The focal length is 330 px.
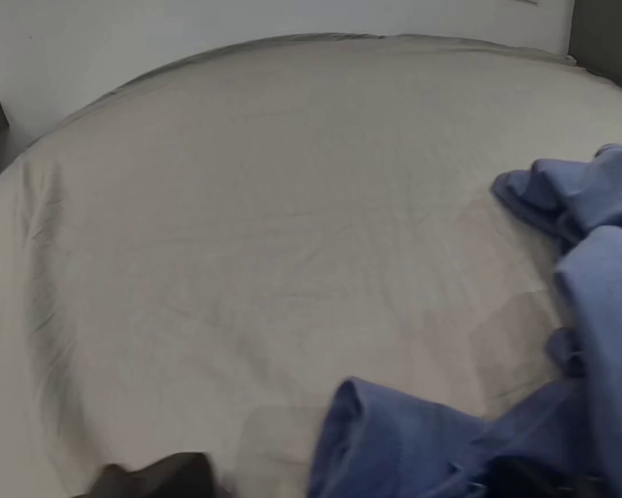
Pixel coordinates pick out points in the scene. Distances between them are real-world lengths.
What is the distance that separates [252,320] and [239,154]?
0.180 meters

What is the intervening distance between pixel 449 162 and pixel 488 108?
0.554 feet

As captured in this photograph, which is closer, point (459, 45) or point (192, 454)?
point (192, 454)

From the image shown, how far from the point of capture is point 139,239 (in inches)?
7.94

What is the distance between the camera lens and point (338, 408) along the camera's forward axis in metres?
0.099

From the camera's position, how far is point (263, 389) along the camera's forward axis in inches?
4.39

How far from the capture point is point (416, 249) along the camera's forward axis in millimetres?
156

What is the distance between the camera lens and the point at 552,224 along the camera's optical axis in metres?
0.153

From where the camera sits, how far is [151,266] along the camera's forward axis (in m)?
0.177

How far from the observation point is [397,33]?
986 mm

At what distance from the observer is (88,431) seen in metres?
0.105

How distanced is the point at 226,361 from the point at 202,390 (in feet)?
0.050

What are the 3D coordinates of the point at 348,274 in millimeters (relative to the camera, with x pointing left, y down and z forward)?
(-17, 12, 149)

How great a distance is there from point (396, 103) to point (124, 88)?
1046mm

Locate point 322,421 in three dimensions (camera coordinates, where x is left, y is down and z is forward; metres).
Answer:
(-0.003, 0.057, 0.099)

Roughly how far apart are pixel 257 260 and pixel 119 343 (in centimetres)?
8.1

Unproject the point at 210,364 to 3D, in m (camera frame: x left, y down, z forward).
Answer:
(0.042, 0.045, 0.123)

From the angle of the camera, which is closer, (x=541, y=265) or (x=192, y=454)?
(x=192, y=454)

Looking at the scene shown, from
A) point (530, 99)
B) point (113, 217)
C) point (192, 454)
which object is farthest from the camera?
point (530, 99)

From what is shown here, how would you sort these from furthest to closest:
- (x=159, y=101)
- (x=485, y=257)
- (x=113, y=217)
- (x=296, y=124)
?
(x=159, y=101) > (x=296, y=124) > (x=113, y=217) > (x=485, y=257)

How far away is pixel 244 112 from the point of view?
369 millimetres

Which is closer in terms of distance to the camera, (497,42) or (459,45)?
(459,45)
